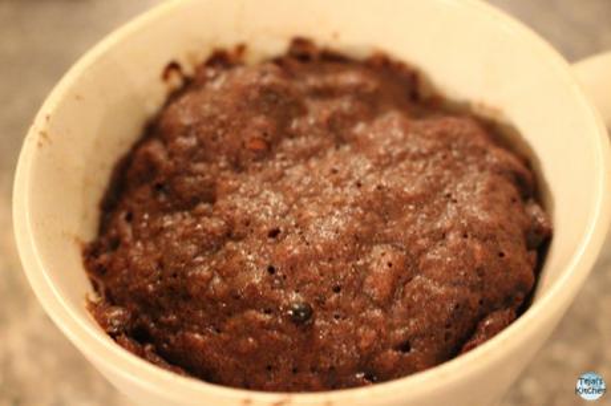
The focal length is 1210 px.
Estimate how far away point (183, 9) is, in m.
0.22
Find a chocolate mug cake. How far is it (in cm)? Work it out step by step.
Pixel: (311, 227)
Edge pixels: (88, 247), (546, 215)
Apparent size = sqrt((546 - 88)^2 + (247 - 215)^2) = 459 px
Physical size: about 7.5 cm
Distance = focal length * physical size / apparent size = 1210 * 7.5 / 459 = 19.8 cm
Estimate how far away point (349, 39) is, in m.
0.23
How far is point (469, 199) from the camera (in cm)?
19.9
